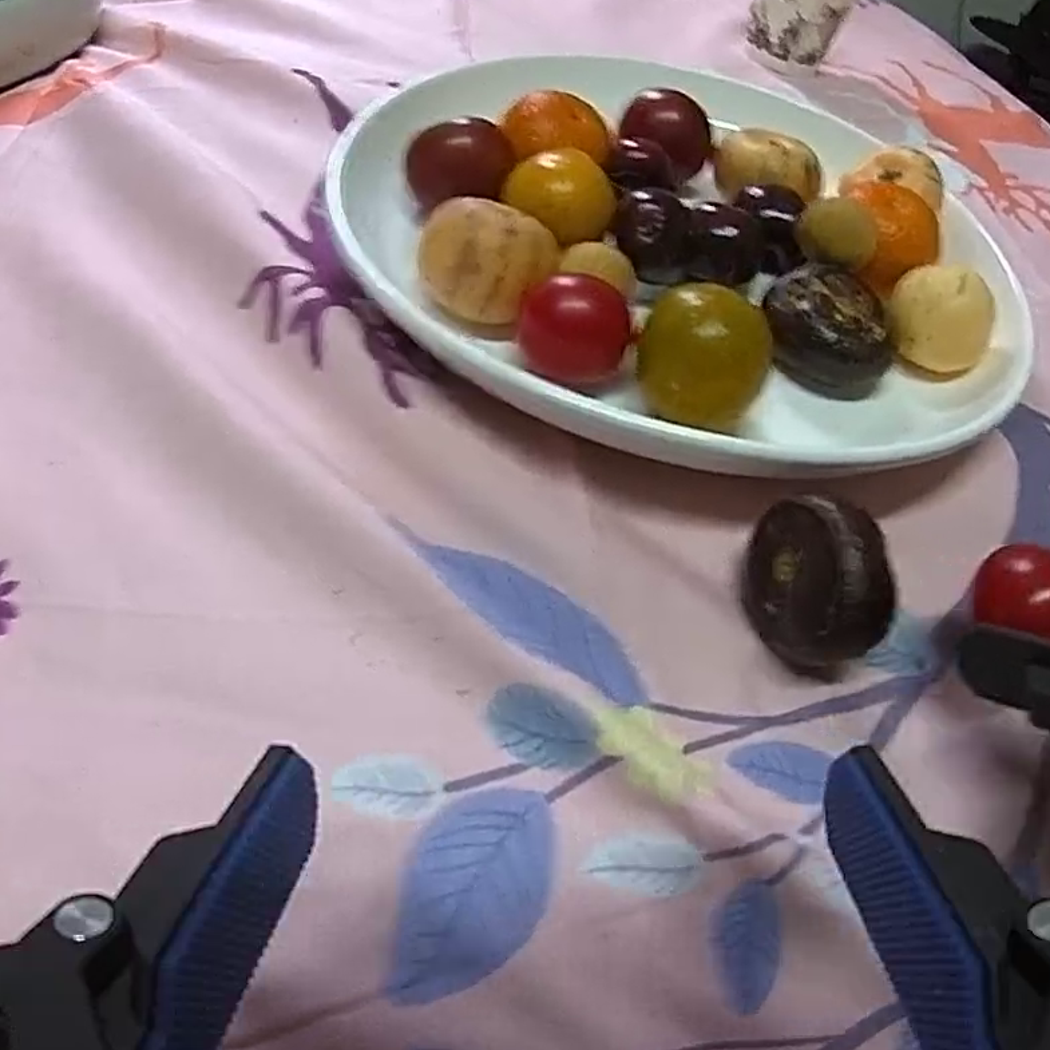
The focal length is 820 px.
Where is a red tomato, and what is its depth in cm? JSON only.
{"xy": [578, 325], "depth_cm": 21.5}
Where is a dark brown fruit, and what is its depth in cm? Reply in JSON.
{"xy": [816, 585], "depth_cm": 17.9}
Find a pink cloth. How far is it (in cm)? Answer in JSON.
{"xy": [14, 476], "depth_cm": 19.3}
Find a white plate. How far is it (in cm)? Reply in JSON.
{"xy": [384, 210], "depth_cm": 25.3}
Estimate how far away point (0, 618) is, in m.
0.169
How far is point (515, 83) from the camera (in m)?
0.314
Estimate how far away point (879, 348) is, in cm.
23.9
